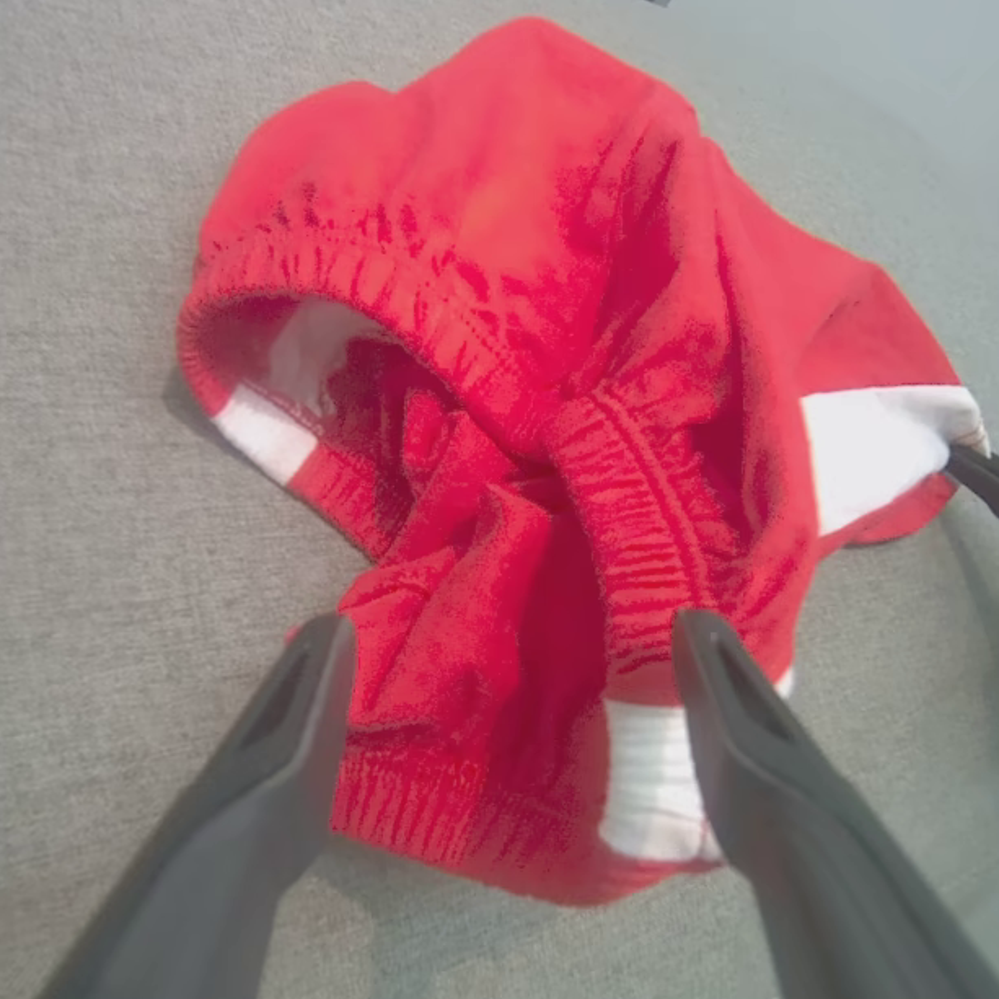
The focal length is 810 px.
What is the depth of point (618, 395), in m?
0.142
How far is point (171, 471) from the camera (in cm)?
16.6
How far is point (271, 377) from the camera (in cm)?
17.0
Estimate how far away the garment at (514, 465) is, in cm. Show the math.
Real size ≈ 12.8 cm
Opposite edges: (195, 264), (792, 641)
Apparent size = √((792 - 195)² + (641 - 264)²) = 706 px
Distance from the camera = focal length × real size / apparent size = 810 × 12.8 / 706 = 14.7 cm
